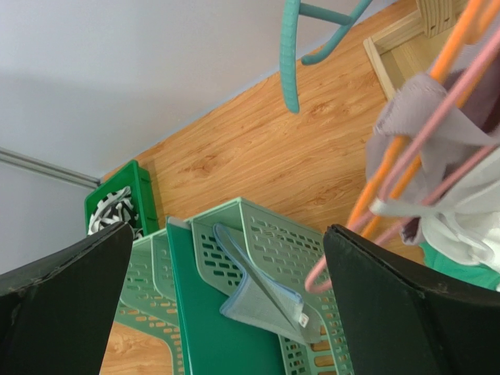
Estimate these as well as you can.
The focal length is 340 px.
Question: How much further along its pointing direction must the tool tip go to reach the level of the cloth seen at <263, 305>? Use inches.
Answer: 3

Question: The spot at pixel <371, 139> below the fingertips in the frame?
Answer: no

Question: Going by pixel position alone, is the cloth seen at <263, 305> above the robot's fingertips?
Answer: no

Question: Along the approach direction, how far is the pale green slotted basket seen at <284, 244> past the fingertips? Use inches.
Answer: 6

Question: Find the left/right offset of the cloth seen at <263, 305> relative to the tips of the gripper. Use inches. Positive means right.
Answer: 2

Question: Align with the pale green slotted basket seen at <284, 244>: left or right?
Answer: right

